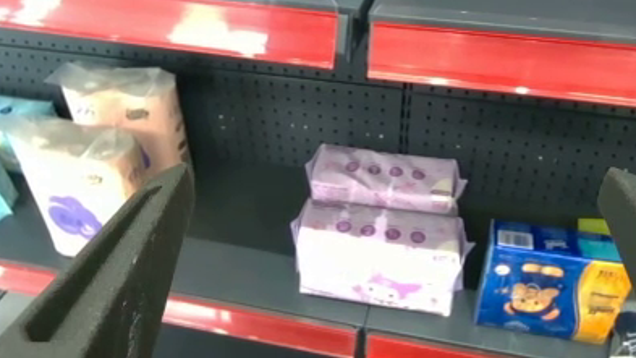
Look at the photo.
> Give an estimate of the distance between the spot at column 332, row 174 and the spot at column 209, row 276. Use millimeters. A rough figure will do.
214
> Now find how far the spot at column 78, row 136 is from the spot at column 198, row 258. Use millimeters. A rough figure will do.
215
> The spot at column 54, row 54 or the spot at column 198, row 258: which one is nearer the camera?
spot at column 198, row 258
> please estimate depth for the spot at column 319, row 326
Use millimeters. A rough figure will do.
650
> camera to the spot at column 332, row 174 distance pls
Use millimeters. A rough figure will do.
730
> What is the true 3D distance from the spot at column 54, row 54 to the spot at column 421, row 227 in millimeters? A rough figure will do.
641
> Is the camera more than 300 mm away from the spot at column 421, row 227? Return a boolean.
True
